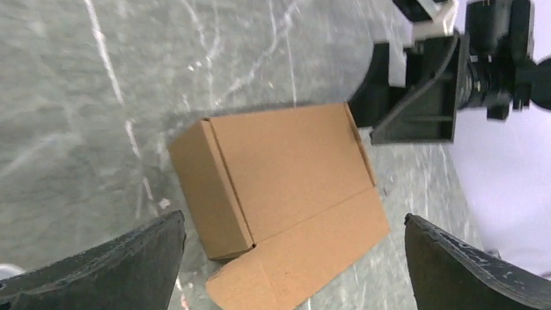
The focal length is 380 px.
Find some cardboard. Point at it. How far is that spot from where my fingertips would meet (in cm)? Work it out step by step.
Where the fingertips would meet: pixel (293, 220), depth ≈ 14.9 cm
Cardboard: pixel (275, 169), depth ≈ 28.6 cm
Forward = object depth - fingertip depth = 28.6 - 14.9 = 13.7 cm
Right of the fingertips ≈ -1.9 cm
Down from the fingertips ≈ -2.2 cm
Distance = sqrt(forward^2 + right^2 + down^2) = sqrt(13.7^2 + (-1.9)^2 + (-2.2)^2) = 14.0 cm
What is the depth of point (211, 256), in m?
0.276
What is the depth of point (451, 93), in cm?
35.6
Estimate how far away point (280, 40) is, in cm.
42.4
